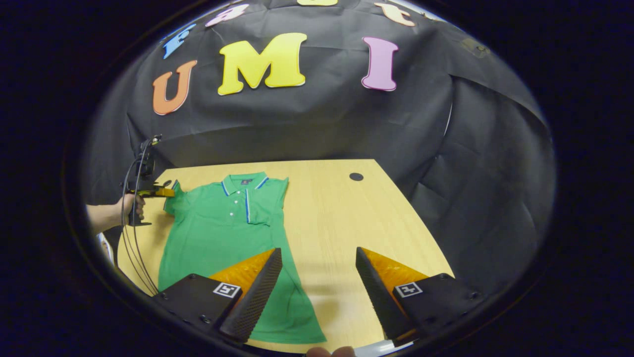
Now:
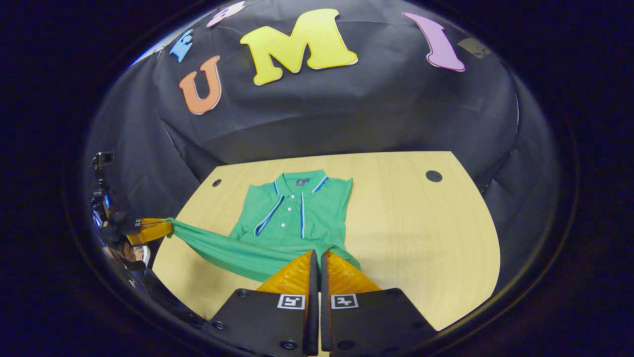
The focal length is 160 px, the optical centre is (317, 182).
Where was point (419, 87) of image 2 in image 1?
[350, 106]
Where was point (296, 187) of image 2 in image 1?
[241, 185]
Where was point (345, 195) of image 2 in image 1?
[283, 190]
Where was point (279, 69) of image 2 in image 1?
[241, 83]
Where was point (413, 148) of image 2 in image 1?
[341, 156]
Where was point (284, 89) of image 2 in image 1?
[240, 101]
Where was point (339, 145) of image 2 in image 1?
[278, 152]
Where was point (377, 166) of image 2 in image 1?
[309, 169]
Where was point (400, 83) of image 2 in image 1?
[334, 102]
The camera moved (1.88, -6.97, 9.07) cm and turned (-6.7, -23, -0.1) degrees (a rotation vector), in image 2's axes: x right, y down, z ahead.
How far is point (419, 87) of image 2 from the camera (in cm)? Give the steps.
Same point in image 1: (350, 106)
Lens distortion: too large to triangulate
Estimated depth ≈ 32.0 cm
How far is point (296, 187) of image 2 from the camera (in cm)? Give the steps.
Same point in image 1: (241, 185)
Lens distortion: too large to triangulate
Estimated depth ≈ 48.8 cm
